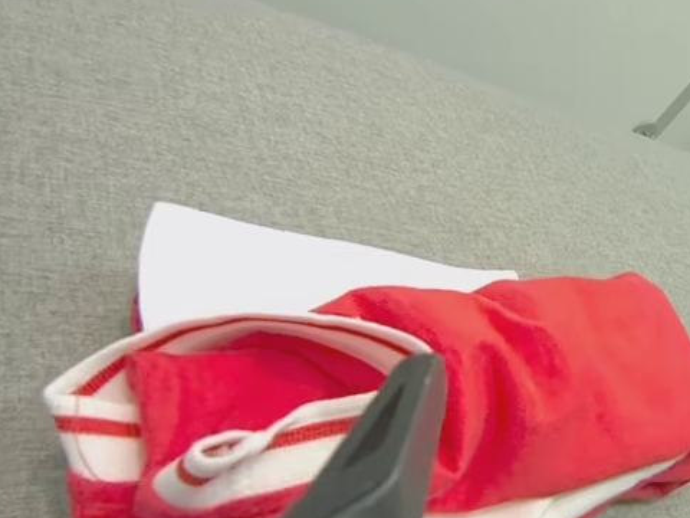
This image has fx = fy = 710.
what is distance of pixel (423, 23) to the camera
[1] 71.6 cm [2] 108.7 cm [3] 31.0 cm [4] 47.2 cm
1
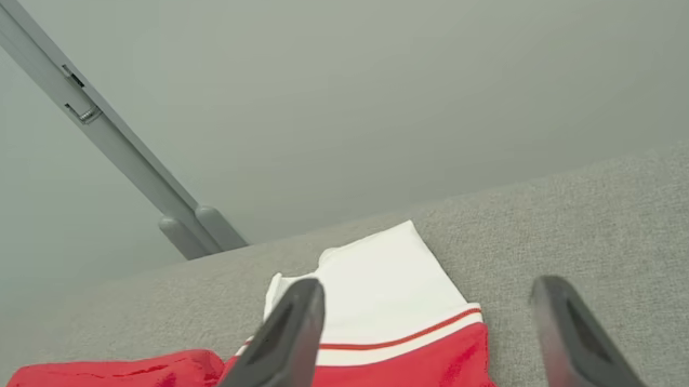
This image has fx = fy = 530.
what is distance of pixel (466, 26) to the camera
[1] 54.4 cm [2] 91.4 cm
1
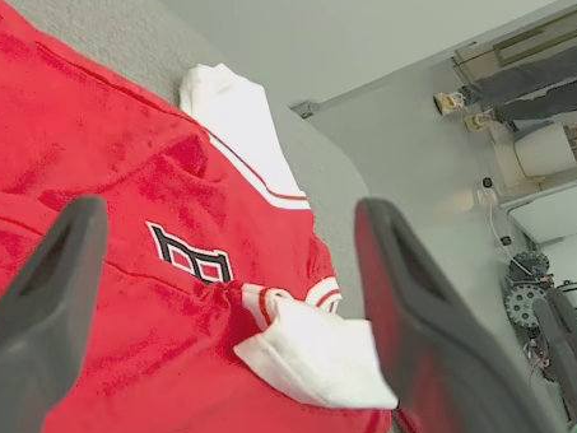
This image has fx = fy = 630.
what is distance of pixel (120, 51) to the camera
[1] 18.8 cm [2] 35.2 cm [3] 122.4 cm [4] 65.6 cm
2
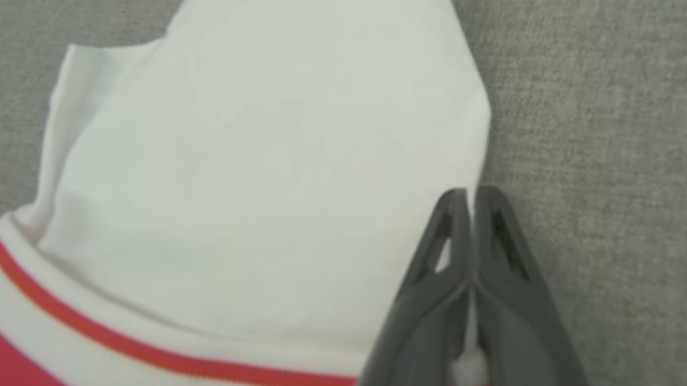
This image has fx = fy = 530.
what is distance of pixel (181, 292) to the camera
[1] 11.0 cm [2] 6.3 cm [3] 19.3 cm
1
